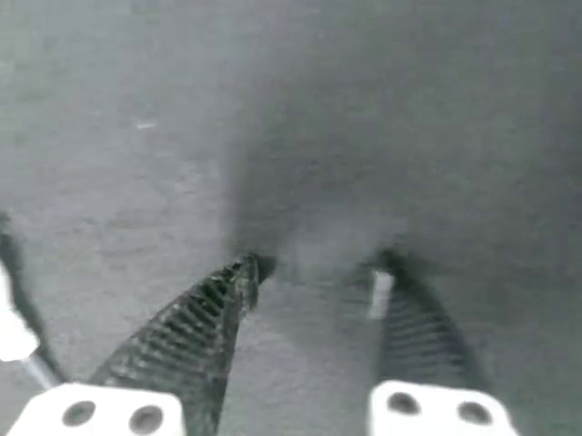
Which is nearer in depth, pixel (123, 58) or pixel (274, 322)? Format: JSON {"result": "pixel (123, 58)"}
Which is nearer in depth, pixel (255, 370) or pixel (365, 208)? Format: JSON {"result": "pixel (365, 208)"}
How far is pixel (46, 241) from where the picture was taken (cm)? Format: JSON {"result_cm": 10.6}
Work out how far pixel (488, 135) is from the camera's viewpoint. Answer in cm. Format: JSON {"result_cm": 9.0}
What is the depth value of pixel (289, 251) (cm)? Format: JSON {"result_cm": 10.5}
